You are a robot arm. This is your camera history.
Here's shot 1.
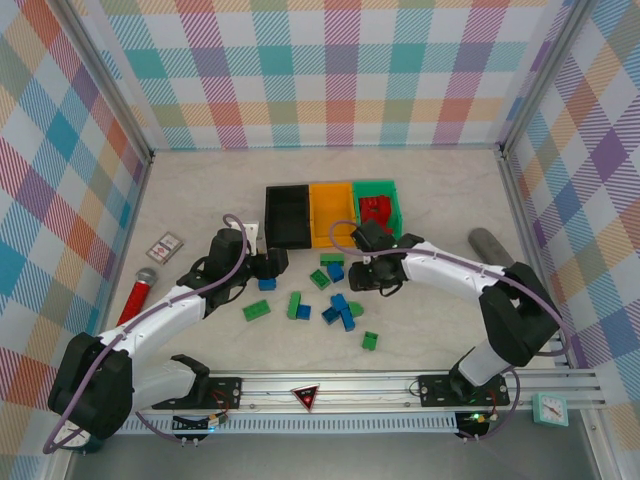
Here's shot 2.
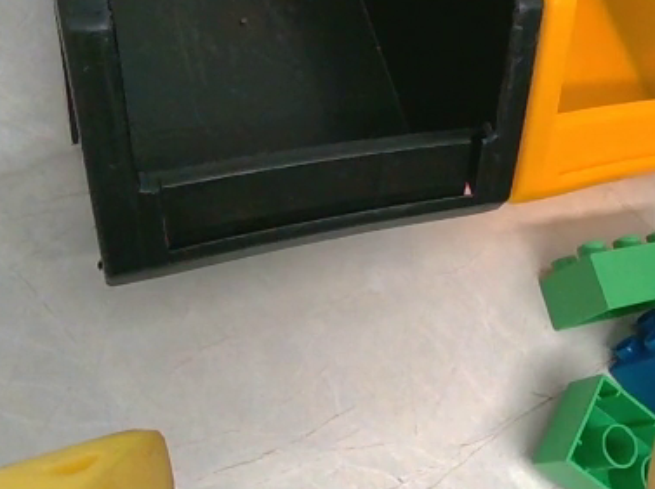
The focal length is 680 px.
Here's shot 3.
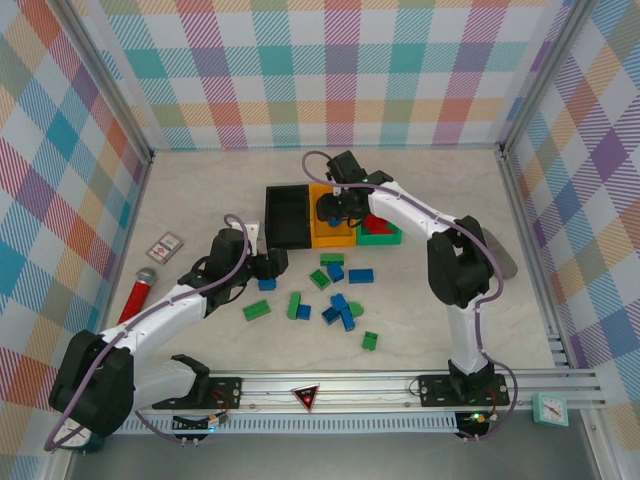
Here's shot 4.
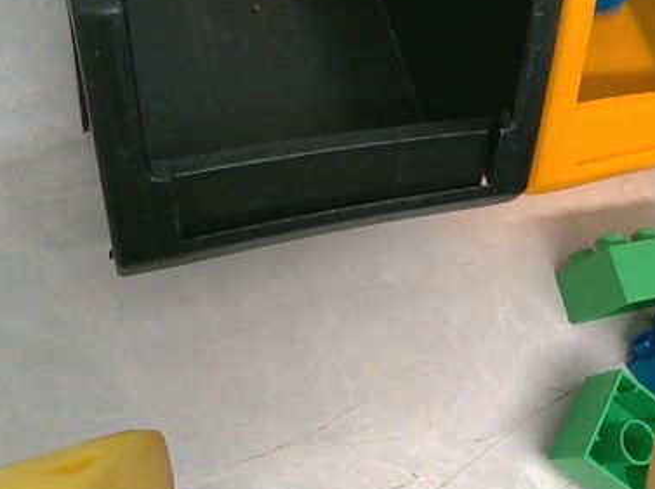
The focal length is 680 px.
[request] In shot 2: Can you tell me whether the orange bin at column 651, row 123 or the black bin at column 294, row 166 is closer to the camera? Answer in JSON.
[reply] {"value": "black bin"}
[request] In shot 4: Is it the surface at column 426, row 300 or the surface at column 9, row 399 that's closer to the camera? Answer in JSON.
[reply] {"value": "surface at column 9, row 399"}
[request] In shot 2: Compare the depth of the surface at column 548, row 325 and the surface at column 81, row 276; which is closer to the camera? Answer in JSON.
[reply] {"value": "surface at column 81, row 276"}
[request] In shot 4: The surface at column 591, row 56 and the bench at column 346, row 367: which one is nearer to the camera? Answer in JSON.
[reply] {"value": "bench at column 346, row 367"}
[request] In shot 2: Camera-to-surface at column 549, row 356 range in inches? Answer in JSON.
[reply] {"value_in": 9.2}
